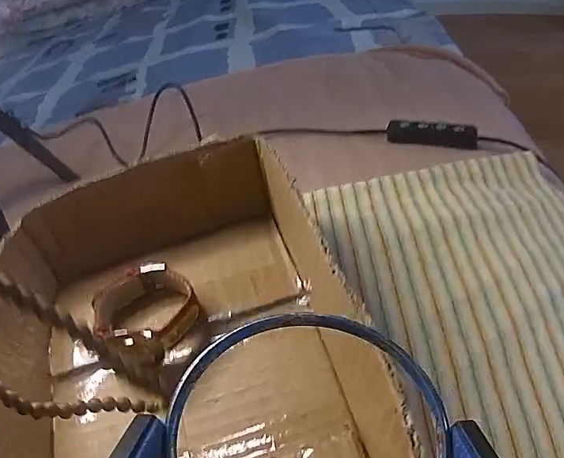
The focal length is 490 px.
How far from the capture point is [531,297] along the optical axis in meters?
0.232

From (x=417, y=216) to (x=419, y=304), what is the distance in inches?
2.67

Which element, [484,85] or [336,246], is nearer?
[336,246]

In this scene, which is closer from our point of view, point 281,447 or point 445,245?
point 281,447

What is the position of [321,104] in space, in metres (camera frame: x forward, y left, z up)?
(0.427, -0.035, 0.112)

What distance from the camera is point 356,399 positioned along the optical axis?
0.195 metres

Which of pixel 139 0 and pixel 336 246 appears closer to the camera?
pixel 336 246

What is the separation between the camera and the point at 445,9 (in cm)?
147.8

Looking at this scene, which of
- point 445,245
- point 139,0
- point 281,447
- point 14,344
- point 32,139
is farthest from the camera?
point 139,0

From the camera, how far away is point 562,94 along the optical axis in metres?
1.016

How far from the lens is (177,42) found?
27.62 inches

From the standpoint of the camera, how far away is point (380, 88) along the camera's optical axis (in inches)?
17.12

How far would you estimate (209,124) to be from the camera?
437mm

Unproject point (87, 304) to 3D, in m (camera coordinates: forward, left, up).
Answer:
(0.282, 0.121, -0.044)

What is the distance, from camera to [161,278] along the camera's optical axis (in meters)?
0.265

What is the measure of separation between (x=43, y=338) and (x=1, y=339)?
3.9cm

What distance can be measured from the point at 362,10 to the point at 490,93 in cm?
32.9

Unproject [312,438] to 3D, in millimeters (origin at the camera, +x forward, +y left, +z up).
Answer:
(198, -13, -91)

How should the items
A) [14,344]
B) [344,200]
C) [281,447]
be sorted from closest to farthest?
[281,447] → [14,344] → [344,200]

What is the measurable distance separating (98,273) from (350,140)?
0.210m

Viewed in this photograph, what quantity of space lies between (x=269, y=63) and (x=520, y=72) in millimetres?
882

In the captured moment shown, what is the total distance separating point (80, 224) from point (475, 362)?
0.239m

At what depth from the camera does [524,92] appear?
3.415 feet
